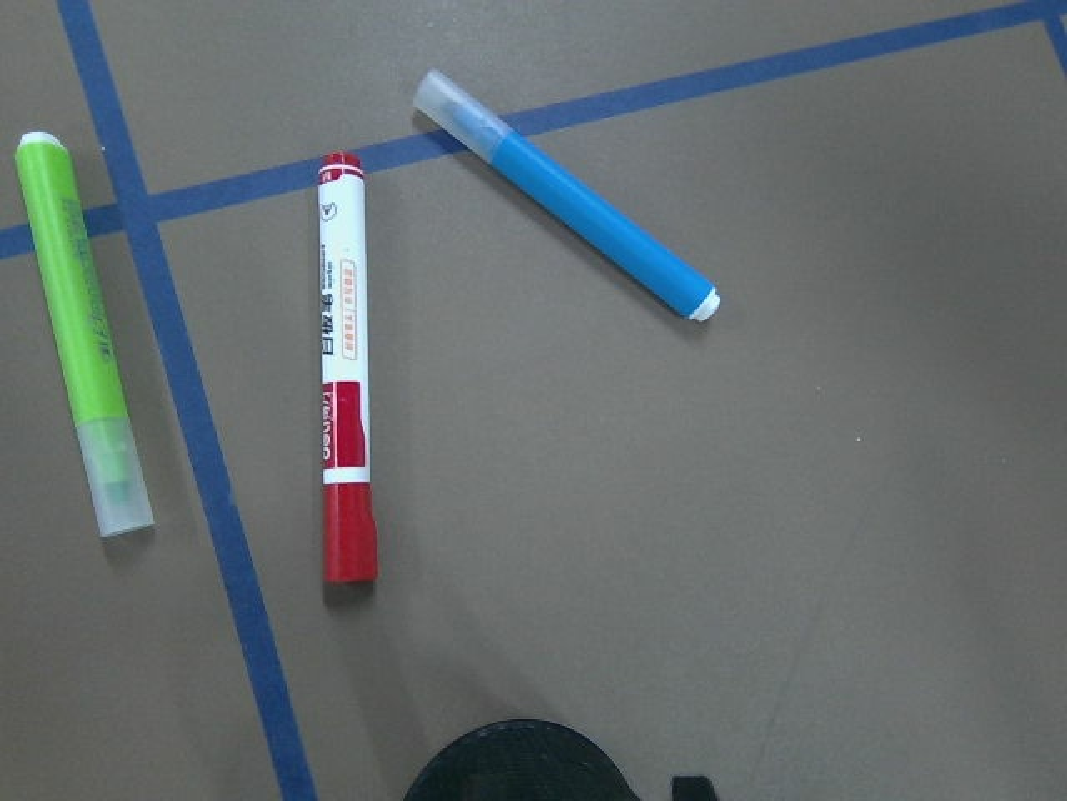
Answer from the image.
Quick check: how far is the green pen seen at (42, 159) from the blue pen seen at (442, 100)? approx. 0.133 meters
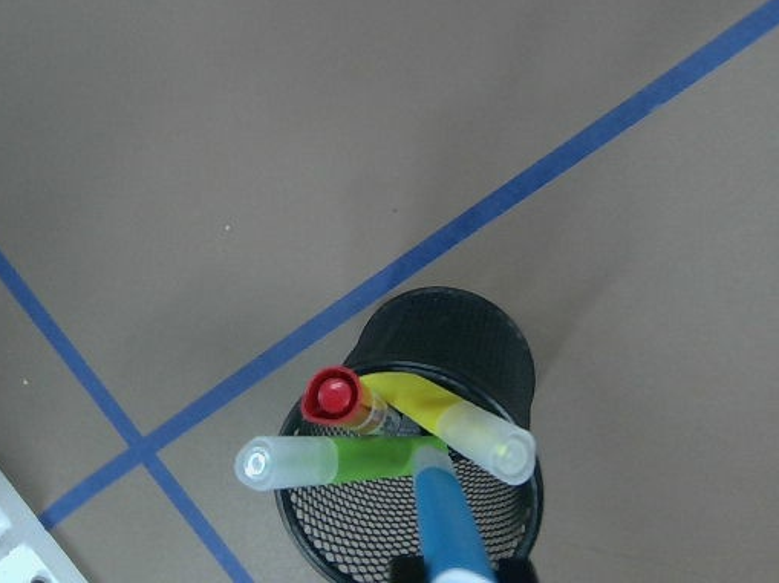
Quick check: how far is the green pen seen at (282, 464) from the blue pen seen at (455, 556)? approx. 0.051 meters
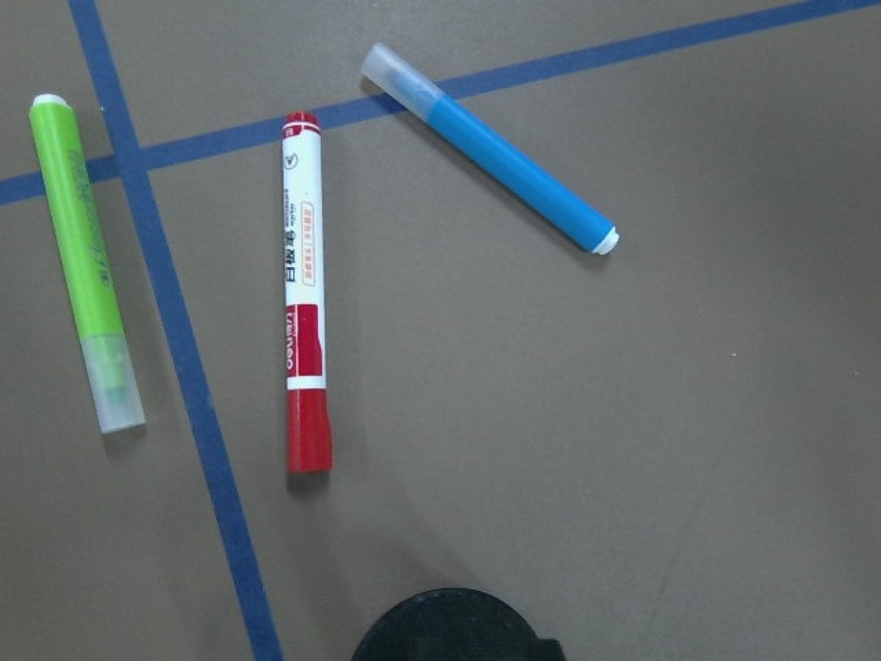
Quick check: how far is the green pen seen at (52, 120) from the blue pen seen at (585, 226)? approx. 0.217 meters
